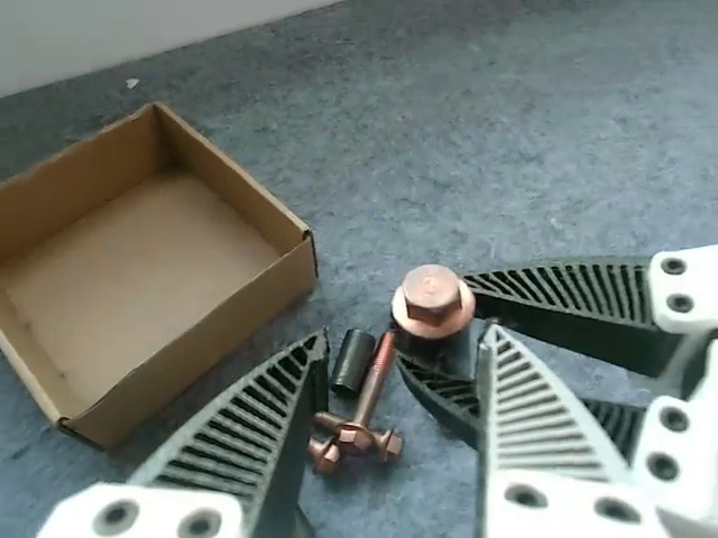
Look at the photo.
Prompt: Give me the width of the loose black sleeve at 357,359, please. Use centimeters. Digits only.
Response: 1.7

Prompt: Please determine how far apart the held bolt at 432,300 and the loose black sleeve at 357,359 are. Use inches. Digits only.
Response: 6.2

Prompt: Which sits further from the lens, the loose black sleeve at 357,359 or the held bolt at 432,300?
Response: loose black sleeve

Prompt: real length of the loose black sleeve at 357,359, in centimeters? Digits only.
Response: 3.7

